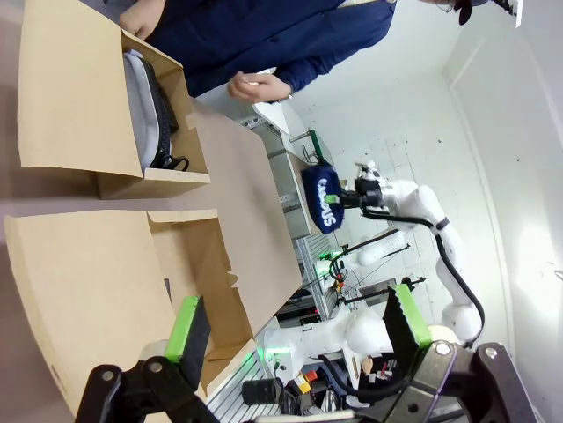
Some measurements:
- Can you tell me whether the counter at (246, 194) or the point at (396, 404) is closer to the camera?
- The point at (396, 404)
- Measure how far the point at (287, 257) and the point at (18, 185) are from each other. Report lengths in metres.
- 0.914 m
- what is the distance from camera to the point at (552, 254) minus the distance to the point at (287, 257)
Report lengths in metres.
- 1.121 m
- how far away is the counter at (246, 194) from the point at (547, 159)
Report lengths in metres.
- 2.719 m
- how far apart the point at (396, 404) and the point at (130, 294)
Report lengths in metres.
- 0.276 m
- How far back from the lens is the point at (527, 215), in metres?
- 2.563 m
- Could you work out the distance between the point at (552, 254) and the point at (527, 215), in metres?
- 0.504 m
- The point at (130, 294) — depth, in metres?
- 0.281 m
